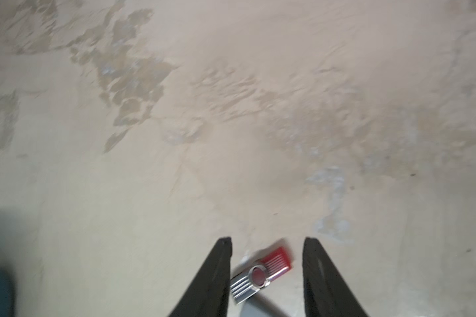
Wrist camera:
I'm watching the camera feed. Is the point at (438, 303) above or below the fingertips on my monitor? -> Below.
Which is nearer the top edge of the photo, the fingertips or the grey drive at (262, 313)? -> The fingertips.
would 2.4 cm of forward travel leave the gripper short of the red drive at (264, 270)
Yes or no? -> Yes.
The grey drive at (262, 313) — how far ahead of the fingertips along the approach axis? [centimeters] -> About 3.6 cm.
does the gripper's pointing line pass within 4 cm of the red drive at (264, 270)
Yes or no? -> No.
